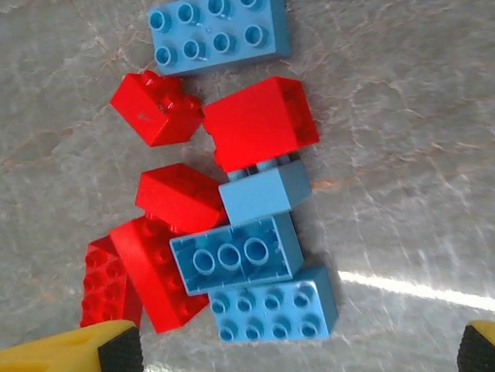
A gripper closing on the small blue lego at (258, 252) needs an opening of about thirty-one millimetres.
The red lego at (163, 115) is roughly forty-three millimetres across.
